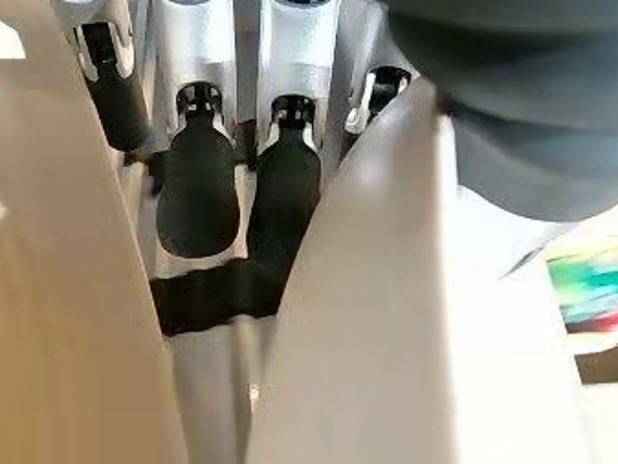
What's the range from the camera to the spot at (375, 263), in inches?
Approx. 3.0 inches.

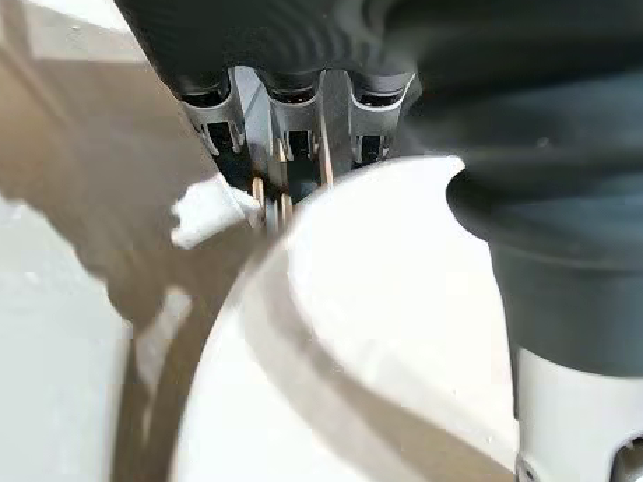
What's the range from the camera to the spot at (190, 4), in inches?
Approx. 3.0 inches.

